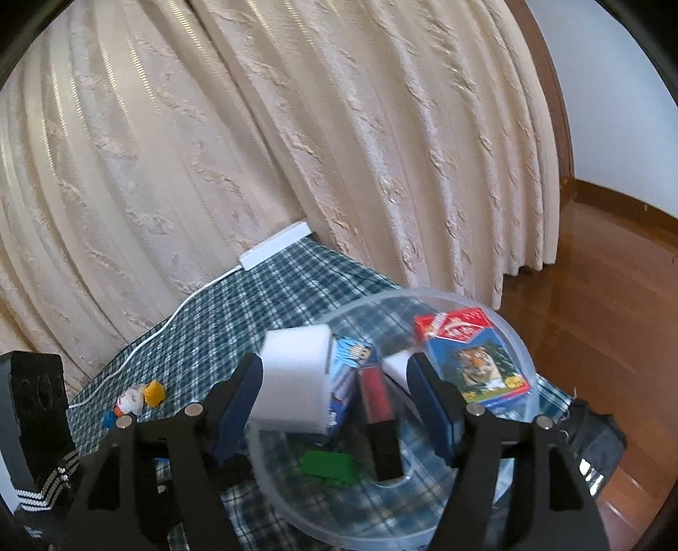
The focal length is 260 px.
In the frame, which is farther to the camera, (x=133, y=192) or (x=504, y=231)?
(x=504, y=231)

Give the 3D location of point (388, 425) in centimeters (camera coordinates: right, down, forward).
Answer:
(3.8, 9.3, 15.9)

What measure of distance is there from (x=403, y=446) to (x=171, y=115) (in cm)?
64.1

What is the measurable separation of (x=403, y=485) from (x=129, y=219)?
2.015 ft

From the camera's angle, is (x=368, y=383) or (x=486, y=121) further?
(x=486, y=121)

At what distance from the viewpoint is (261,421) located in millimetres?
170

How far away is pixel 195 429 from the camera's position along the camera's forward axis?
0.064 meters

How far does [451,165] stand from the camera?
59.6cm

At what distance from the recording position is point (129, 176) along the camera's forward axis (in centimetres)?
37.1

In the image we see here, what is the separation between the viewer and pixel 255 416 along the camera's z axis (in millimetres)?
170

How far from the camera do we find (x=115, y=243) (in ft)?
1.362

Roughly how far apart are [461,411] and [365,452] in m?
0.133

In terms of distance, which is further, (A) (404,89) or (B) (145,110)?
(A) (404,89)

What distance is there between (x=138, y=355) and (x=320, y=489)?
0.551 m

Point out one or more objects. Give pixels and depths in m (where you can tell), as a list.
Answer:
- white power strip (275,249): 0.561 m
- green block (328,465): 0.146 m
- blurred white foam block (296,378): 0.183 m
- blue cartoon box (351,360): 0.216 m
- yellow block (154,392): 0.305 m
- clear plastic bowl (514,339)

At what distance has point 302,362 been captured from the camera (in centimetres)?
19.1

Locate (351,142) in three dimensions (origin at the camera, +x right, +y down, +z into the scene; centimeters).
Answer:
(3.6, -29.7, 46.8)

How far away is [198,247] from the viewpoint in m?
0.521
